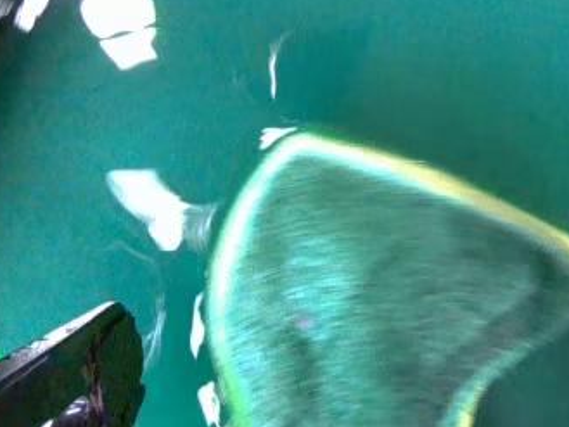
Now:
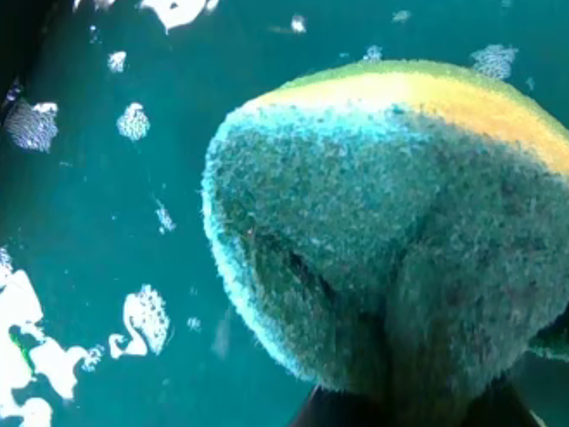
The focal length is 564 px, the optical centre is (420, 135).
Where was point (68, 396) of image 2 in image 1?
out of view
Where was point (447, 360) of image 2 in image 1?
on the gripper
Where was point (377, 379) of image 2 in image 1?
on the gripper
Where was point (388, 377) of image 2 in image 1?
on the gripper
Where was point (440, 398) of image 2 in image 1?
on the gripper
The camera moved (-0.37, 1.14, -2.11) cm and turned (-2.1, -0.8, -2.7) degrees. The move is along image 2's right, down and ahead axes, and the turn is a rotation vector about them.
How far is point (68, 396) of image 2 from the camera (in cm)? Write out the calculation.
In image 1: out of view, so can't triangulate
Depth: about 13.7 cm
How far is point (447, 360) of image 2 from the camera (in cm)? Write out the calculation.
In image 1: it moves with the camera, so can't triangulate
Depth: about 7.1 cm
